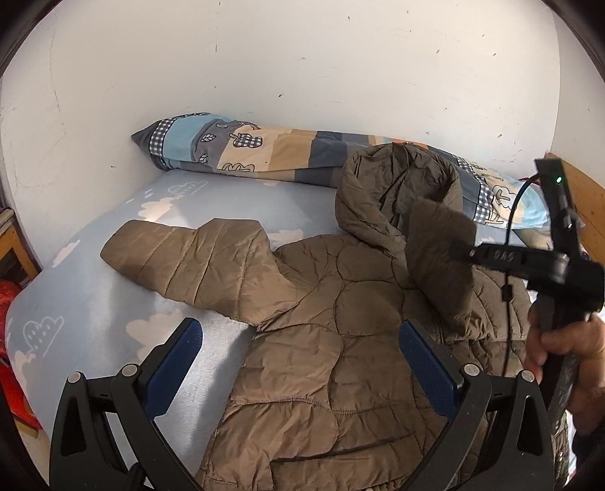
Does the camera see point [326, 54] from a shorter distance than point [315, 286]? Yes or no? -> No.
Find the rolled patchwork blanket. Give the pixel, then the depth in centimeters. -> [265, 151], 66 centimeters
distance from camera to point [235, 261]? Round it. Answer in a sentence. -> Point [235, 261] appears at a camera distance of 31 centimeters.
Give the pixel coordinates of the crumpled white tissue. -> I don't see any crumpled white tissue in this image.
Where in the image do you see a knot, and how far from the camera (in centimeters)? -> This image doesn't seem to have a knot in it.
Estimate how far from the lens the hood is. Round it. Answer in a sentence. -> The distance from the camera to the hood is 50 centimeters.
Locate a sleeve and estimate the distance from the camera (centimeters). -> [435, 257], 26 centimeters
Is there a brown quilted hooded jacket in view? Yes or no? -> Yes.
